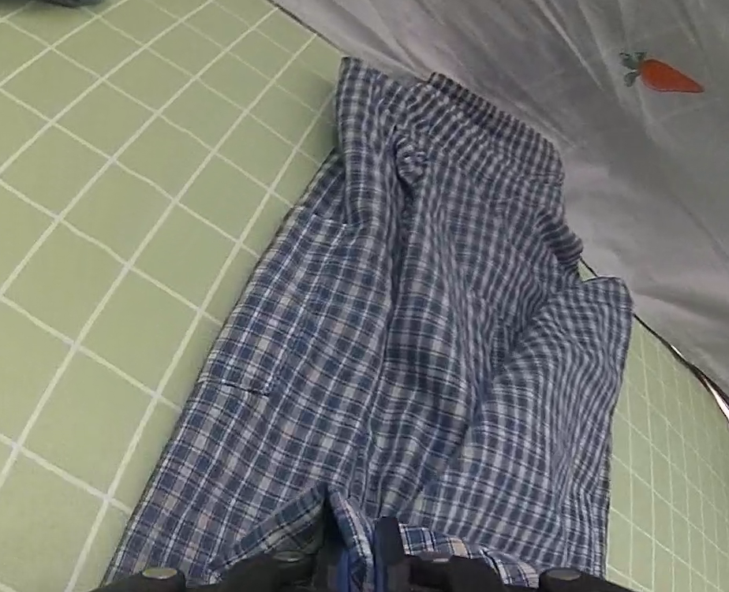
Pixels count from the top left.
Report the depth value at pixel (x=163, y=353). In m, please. The depth is 0.234 meters.
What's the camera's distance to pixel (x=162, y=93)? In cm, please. Close to 30.9 centimeters.
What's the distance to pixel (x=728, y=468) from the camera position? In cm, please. 59.8 centimeters from the camera.
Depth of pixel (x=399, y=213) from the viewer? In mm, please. 335 millimeters from the camera.
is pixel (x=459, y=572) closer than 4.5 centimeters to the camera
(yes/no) no
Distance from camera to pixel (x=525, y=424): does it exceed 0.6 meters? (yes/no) no
